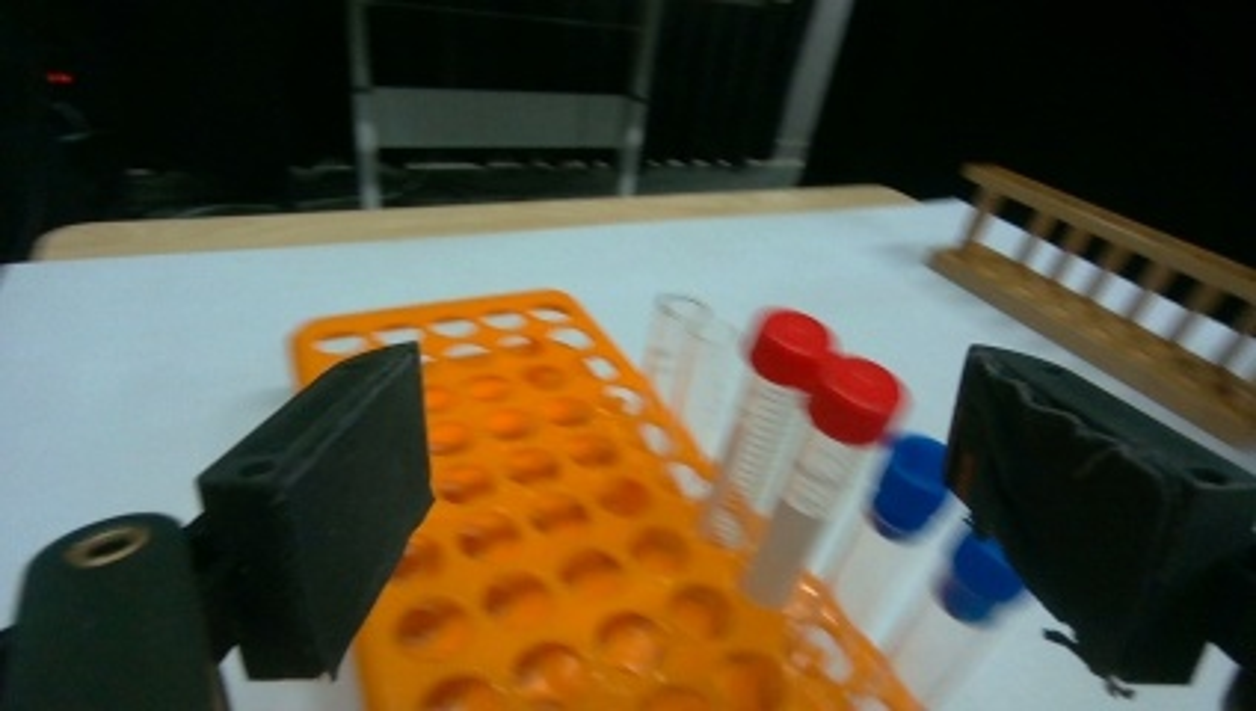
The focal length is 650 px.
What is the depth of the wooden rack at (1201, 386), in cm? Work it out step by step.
Real size ≈ 9.0 cm
Edges: (1087, 357), (1141, 226)
Size in the image = √((1141 - 1087)² + (357 - 226)²) = 142 px
Depth = focal length · real size / size in the image = 650 · 9.0 / 142 = 41.2 cm
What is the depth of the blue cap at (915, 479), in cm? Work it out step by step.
Real size ≈ 2.2 cm
Edges: (895, 537), (930, 440)
Size in the image = √((930 - 895)² + (537 - 440)²) = 103 px
Depth = focal length · real size / size in the image = 650 · 2.2 / 103 = 13.9 cm
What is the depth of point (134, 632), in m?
0.050
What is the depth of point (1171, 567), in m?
0.062
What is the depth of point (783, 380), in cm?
15.7
